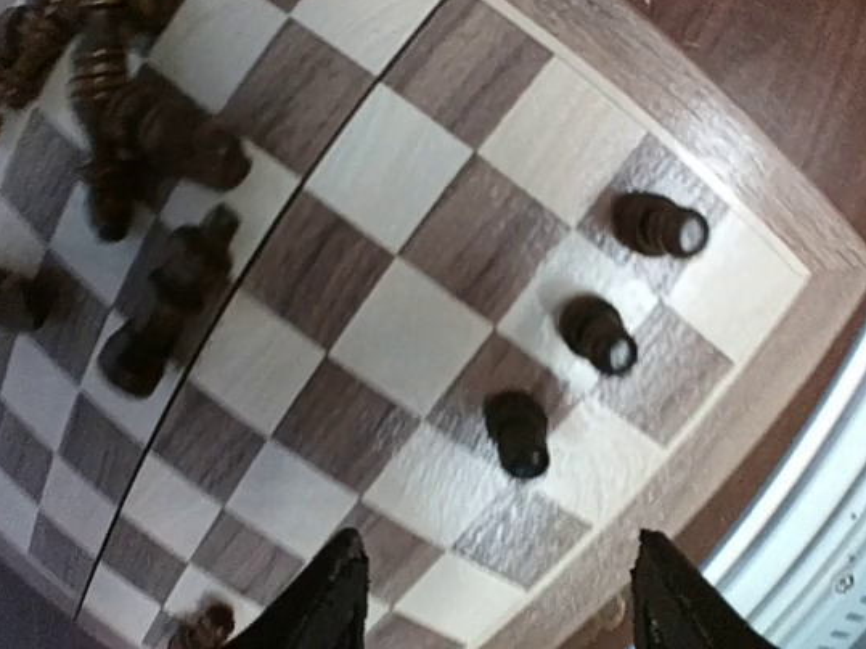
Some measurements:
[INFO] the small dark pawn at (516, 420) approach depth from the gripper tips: 3.7 cm.
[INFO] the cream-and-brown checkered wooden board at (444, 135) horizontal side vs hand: Left.
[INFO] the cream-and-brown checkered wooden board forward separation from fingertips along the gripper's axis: 6.2 cm.
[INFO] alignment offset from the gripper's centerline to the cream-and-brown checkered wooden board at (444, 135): 1.4 cm left, 6.7 cm up.
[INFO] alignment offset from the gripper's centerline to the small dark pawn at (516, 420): 0.3 cm right, 0.5 cm up.
